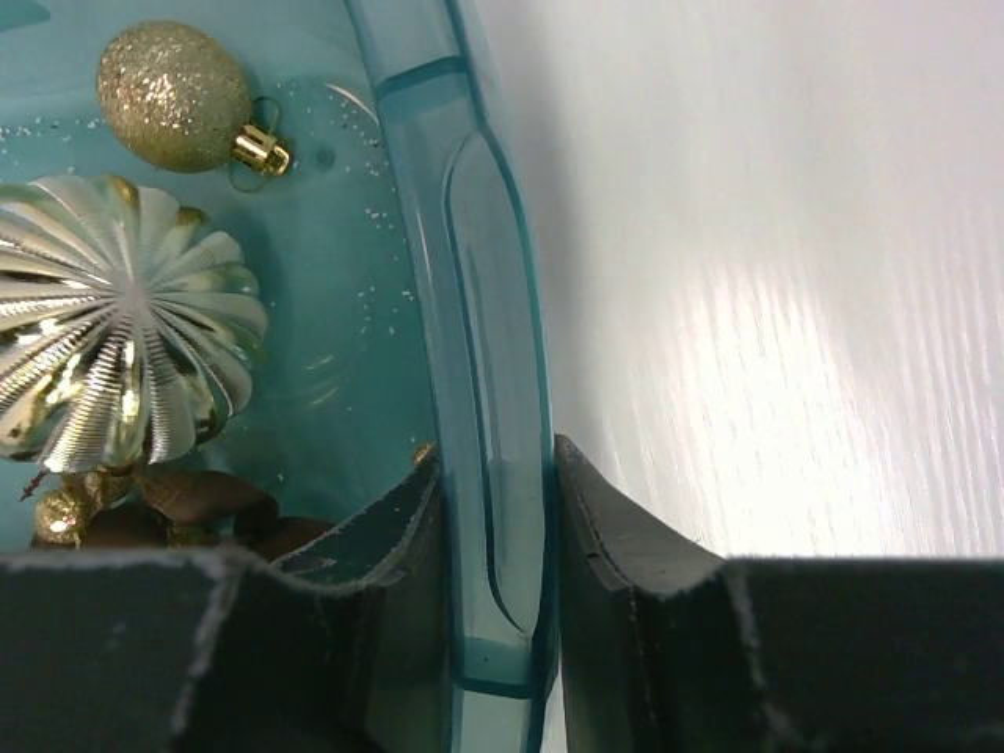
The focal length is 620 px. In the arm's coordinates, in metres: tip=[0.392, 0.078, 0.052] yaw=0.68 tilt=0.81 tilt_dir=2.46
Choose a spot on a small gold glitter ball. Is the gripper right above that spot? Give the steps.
Small gold glitter ball: pixel (60, 510)
Where the gripper would land: (504, 450)
Error right in the picture ≈ -0.111 m
Error up in the picture ≈ -0.017 m
Picture right, in the arm's axes = (cos(yaw), sin(yaw)) = (cos(0.68), sin(0.68)) = (0.778, 0.629)
Picture up, in the arm's axes = (-sin(yaw), cos(yaw)) = (-0.629, 0.778)
Move = error right × picture right + error up × picture up = -0.111 × (0.778, 0.629) + (-0.017) × (-0.629, 0.778) = (-0.076, -0.083) m
New position = tip + move = (0.392, 0.078) + (-0.076, -0.083) = (0.316, -0.005) m
Distance to move = √((-0.076)² + (-0.083)²) = 0.113 m
Lined up (within 0.02 m)? 0.113 ≥ 0.02, so no
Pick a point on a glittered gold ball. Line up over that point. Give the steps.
Glittered gold ball: pixel (173, 90)
Where the gripper would land: (504, 450)
Error right in the picture ≈ -0.079 m
Error up in the picture ≈ 0.087 m
Picture right, in the arm's axes = (cos(yaw), sin(yaw)) = (cos(0.68), sin(0.68)) = (0.778, 0.629)
Picture up, in the arm's axes = (-sin(yaw), cos(yaw)) = (-0.629, 0.778)
Move = error right × picture right + error up × picture up = -0.079 × (0.778, 0.629) + 0.087 × (-0.629, 0.778) = (-0.116, 0.018) m
New position = tip + move = (0.392, 0.078) + (-0.116, 0.018) = (0.276, 0.096) m
Distance to move = √((-0.116)² + 0.018²) = 0.117 m
Lined up already (within 0.02 m)? 0.117 ≥ 0.02, so no
